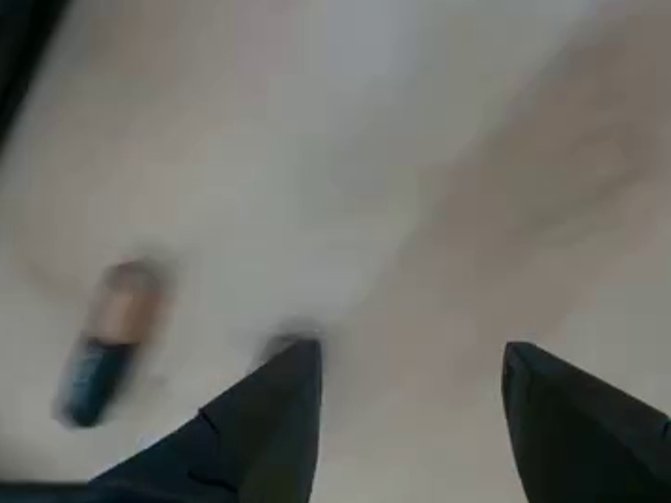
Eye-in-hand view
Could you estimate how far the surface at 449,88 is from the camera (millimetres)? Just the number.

139

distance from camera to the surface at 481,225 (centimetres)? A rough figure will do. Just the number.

15

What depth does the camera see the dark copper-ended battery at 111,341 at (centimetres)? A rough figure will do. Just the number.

18

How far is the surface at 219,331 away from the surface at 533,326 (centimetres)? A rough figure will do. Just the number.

9

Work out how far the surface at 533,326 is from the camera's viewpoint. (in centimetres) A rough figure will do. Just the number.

15

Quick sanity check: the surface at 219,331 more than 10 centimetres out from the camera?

yes

